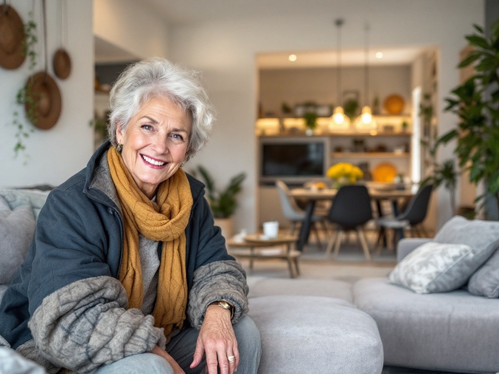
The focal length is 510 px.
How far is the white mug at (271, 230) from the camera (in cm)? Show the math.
Opposite edges: (270, 221), (270, 238)
Physical size: about 15.9 cm
Size in the image = 238 - 221 = 17 px
Depth = focal length * physical size / size in the image = 510 * 15.9 / 17 = 477.0 cm
